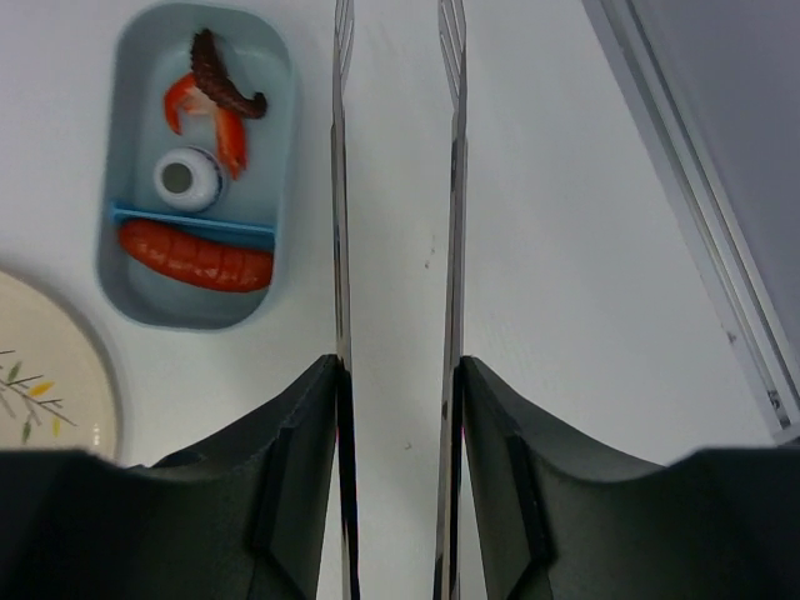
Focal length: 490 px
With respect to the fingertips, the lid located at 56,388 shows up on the left side of the frame.
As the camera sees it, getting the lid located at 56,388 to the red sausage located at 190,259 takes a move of 91 mm to the right, 78 mm up and 15 mm back.
